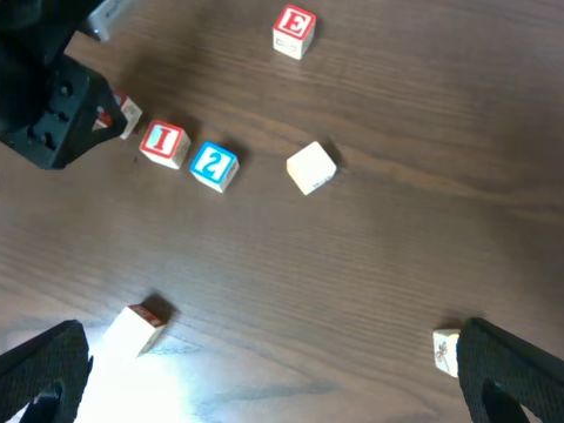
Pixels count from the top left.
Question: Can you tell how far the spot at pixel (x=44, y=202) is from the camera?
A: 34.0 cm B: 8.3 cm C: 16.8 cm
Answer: A

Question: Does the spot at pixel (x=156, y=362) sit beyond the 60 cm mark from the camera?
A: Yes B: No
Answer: B

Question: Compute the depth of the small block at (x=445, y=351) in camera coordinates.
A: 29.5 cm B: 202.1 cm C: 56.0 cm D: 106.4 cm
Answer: A

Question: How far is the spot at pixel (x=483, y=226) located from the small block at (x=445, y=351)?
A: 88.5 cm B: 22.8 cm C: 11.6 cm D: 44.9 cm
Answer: C

